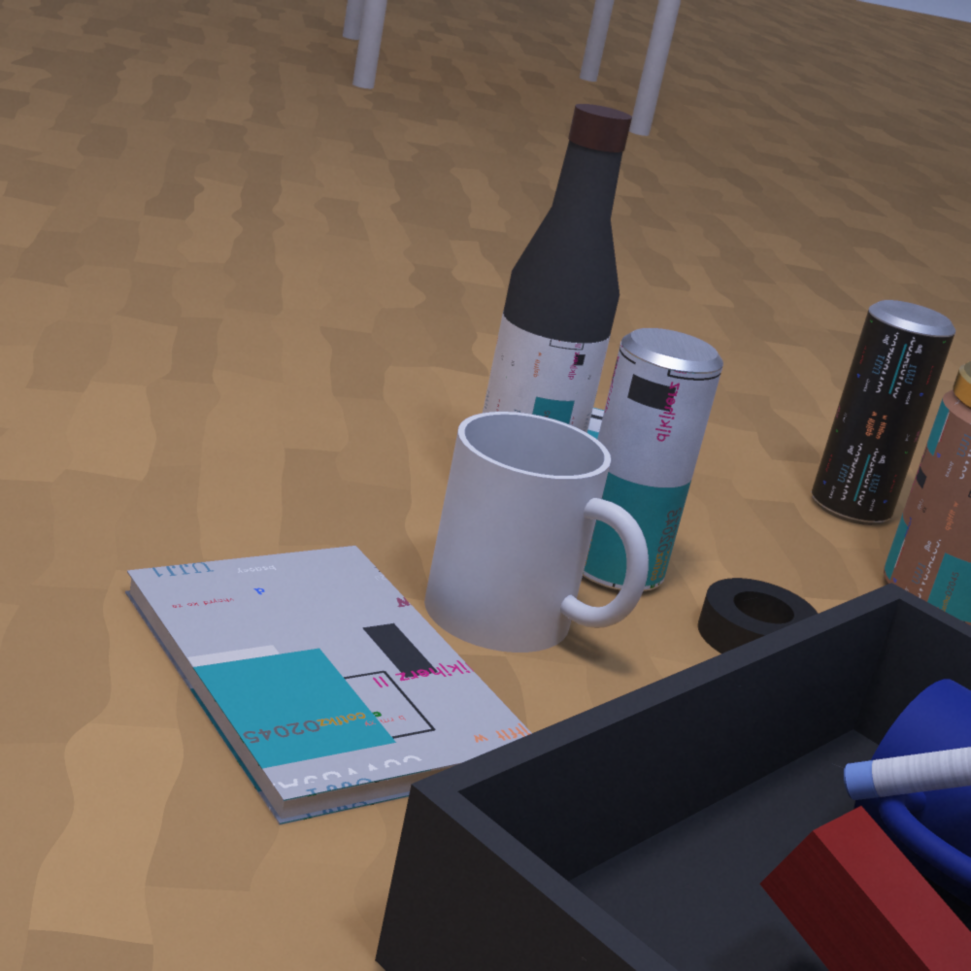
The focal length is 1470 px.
Seen from the camera, the can at column 652, row 445 lies at a depth of 74.1 cm.
From the lens, the mug at column 525, row 534 is about 67.8 cm away.
The mug at column 525, row 534 and the can at column 652, row 445 are 10.0 cm apart.
Looking through the camera, the surface at column 351, row 554 is about 73.8 cm away.
The range from the camera to the surface at column 293, row 319 is 106.9 cm.
The camera sees the surface at column 786, row 295 at a depth of 138.9 cm.
